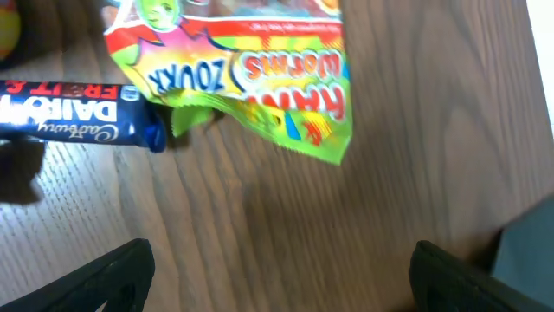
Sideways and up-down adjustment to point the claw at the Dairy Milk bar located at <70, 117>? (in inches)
Left by 4 inches, then up by 1 inch
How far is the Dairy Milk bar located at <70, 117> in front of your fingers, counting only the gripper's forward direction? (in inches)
2 inches
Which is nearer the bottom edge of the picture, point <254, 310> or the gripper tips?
Point <254, 310>
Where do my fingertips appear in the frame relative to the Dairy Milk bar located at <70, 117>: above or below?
Below
